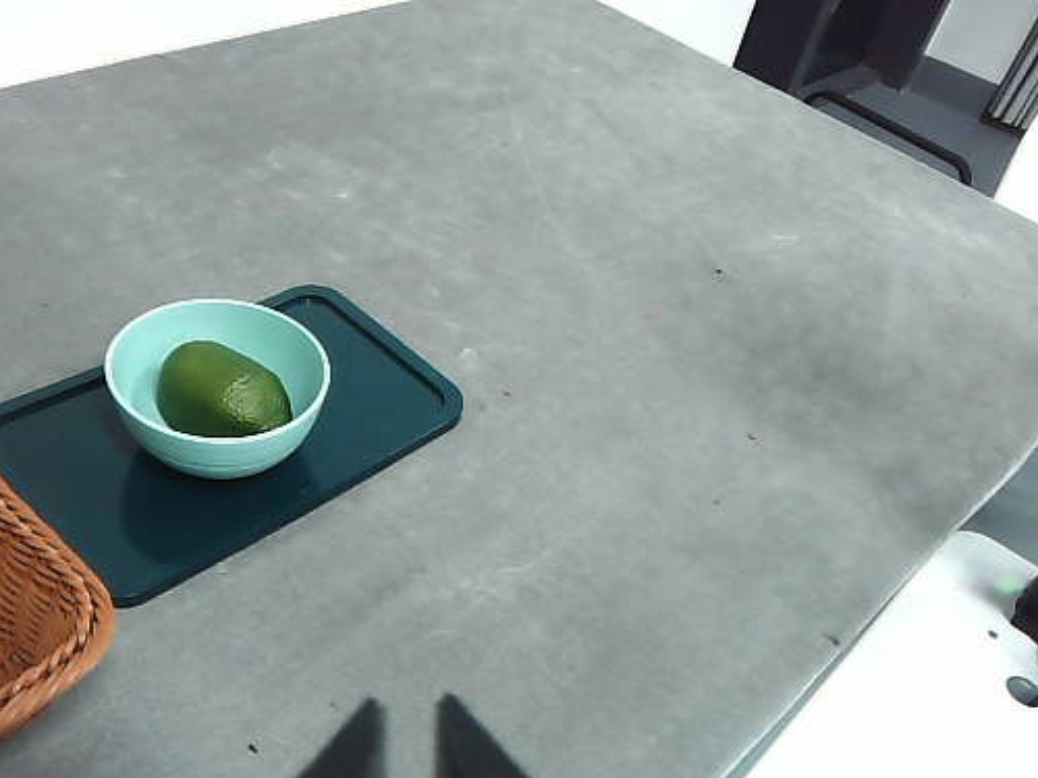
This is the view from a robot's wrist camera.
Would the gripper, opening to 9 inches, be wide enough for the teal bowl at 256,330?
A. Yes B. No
A
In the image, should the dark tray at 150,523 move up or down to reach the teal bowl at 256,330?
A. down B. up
B
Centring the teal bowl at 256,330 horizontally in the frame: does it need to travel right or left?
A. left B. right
B
